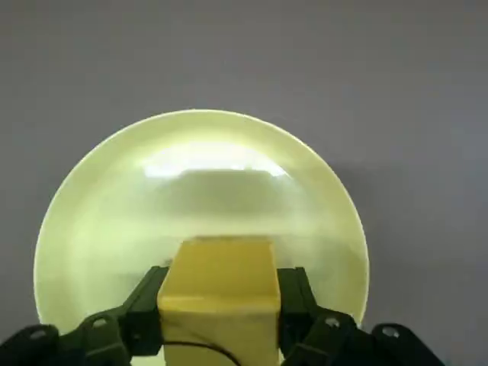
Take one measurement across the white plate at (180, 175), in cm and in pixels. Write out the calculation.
Actual size ≈ 17.2 cm
Edges: (42, 224), (356, 212)
Size in the image = sqrt((356 - 42)^2 + (224 - 212)^2) = 314 px
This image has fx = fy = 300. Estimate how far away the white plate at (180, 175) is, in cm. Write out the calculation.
Depth = focal length * actual size / size in the image = 300 * 17.2 / 314 = 16.4 cm
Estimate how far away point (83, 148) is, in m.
0.18
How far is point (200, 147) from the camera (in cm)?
17.4
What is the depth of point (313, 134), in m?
0.18
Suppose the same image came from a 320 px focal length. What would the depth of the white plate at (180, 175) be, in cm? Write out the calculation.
Depth = focal length * actual size / size in the image = 320 * 17.2 / 314 = 17.5 cm
